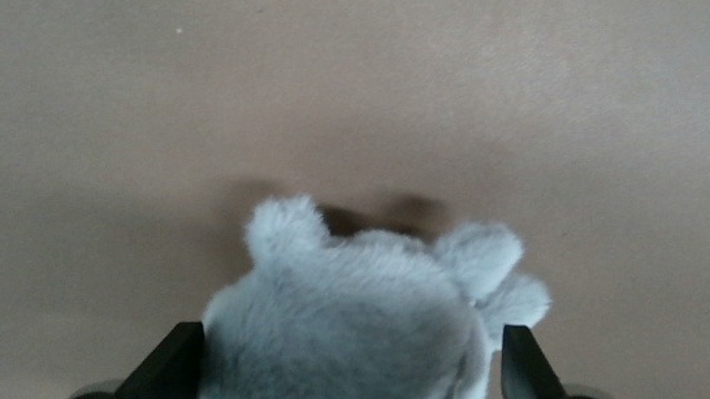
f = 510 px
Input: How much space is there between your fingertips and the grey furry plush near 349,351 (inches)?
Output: Something like 1.4 in.
